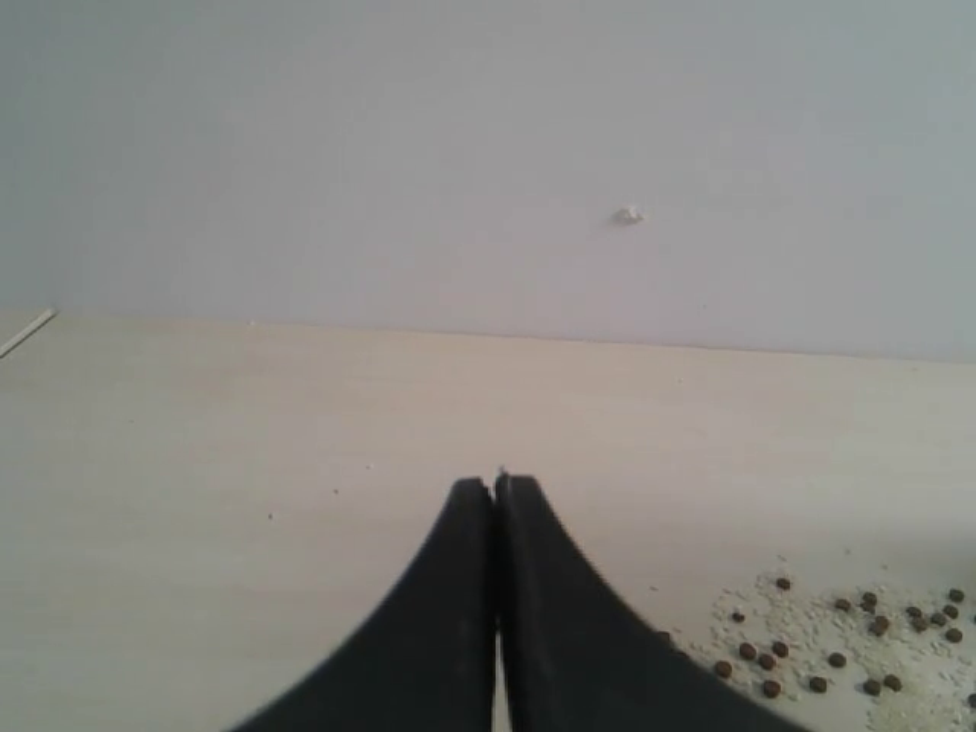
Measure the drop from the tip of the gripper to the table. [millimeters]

~216 mm

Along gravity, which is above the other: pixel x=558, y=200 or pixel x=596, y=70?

Pixel x=596, y=70

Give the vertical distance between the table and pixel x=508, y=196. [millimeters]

~137 mm

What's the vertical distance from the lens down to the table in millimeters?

~293 mm

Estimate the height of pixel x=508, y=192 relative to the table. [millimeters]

~141 mm

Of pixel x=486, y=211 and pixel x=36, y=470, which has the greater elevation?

Pixel x=486, y=211

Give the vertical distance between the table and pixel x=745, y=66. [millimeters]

~254 mm

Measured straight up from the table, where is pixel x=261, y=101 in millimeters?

~206 mm

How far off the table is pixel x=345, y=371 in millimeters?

~0 mm

